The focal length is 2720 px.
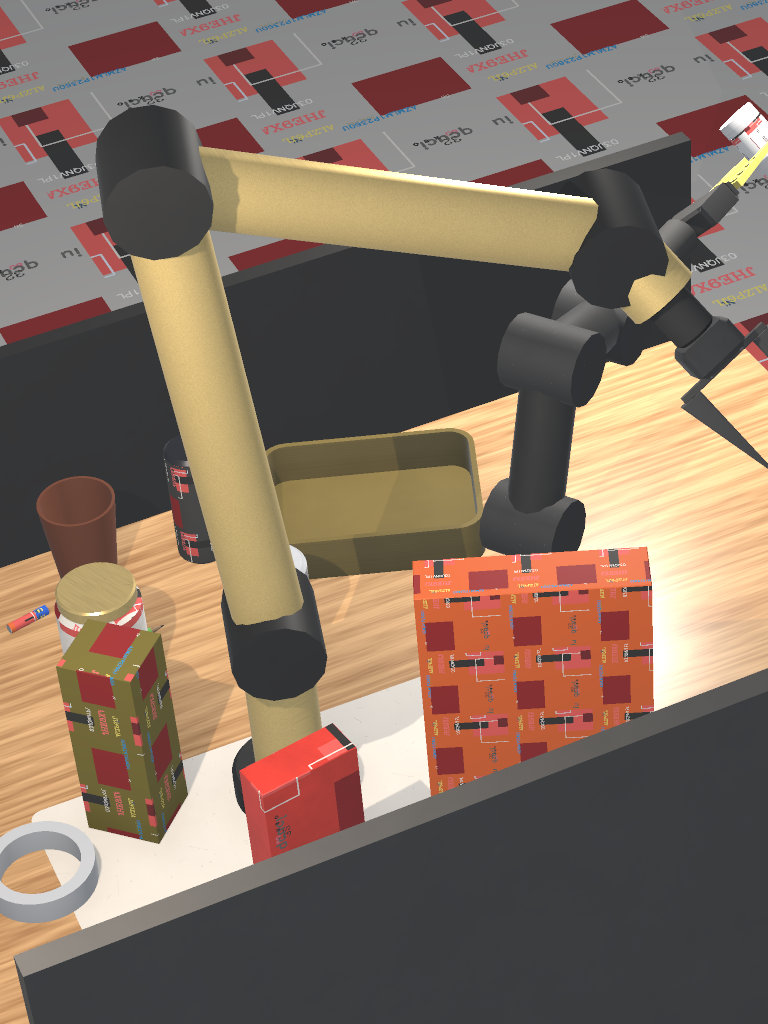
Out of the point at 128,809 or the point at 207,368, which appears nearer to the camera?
the point at 207,368

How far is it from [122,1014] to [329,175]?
0.694 metres

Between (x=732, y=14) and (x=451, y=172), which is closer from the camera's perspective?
(x=451, y=172)

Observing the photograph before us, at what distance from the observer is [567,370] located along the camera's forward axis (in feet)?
8.169

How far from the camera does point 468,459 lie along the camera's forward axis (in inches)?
111.12

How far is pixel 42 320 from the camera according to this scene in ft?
14.005

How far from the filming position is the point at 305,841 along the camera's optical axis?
231.4cm

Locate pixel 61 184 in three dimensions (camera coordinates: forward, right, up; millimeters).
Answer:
(4572, -542, 551)

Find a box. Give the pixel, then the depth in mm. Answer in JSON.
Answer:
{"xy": [123, 730], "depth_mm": 2374}

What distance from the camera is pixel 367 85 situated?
15.578 feet

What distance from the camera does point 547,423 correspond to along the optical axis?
2.533m

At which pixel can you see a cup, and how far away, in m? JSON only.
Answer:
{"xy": [79, 522], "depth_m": 2.731}

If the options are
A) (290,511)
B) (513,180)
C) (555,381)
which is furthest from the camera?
(513,180)

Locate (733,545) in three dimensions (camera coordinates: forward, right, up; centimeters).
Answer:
(271.9, 35.0, -3.4)

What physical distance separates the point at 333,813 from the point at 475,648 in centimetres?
19.0

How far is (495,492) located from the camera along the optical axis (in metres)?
2.593

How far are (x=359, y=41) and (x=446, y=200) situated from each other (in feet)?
9.052

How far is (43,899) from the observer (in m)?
2.384

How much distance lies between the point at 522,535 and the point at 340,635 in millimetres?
217
